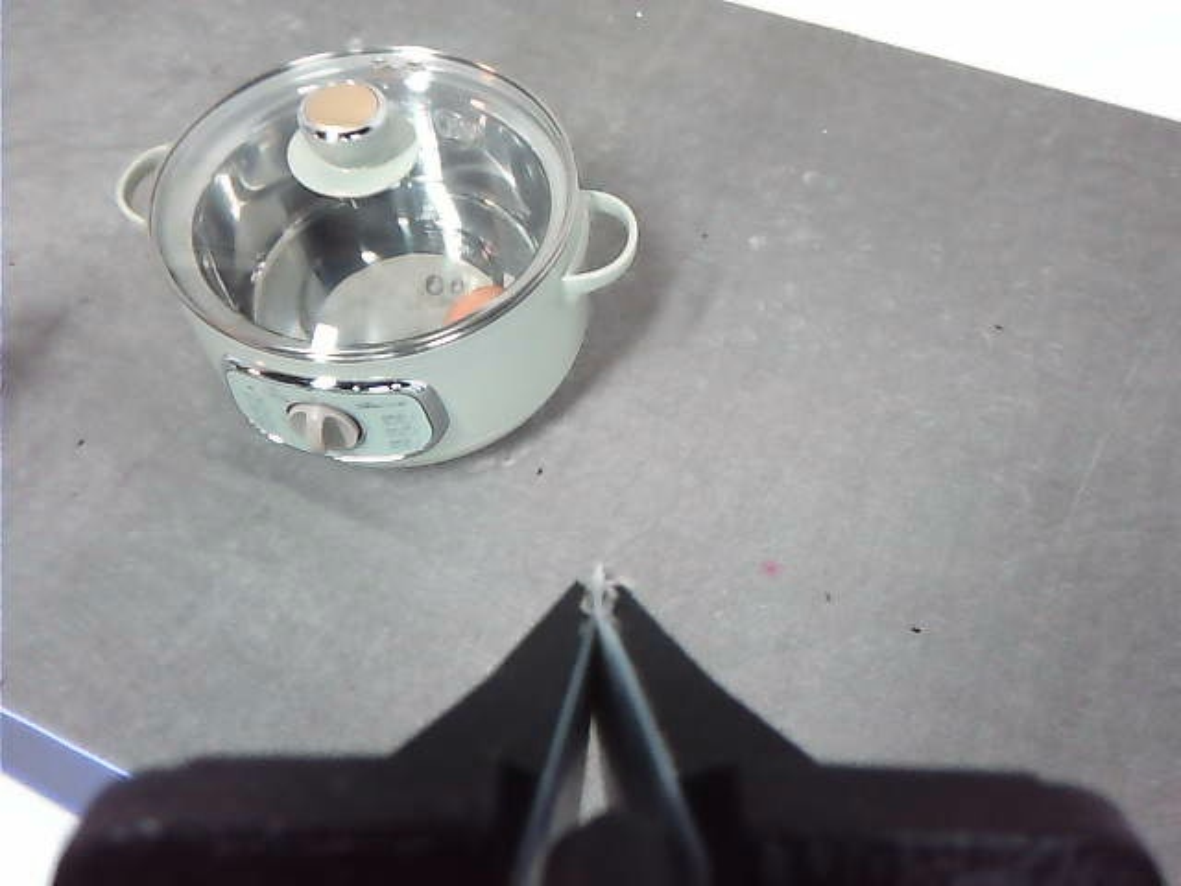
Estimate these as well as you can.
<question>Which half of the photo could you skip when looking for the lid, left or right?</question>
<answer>Right</answer>
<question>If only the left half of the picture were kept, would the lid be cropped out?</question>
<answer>No</answer>
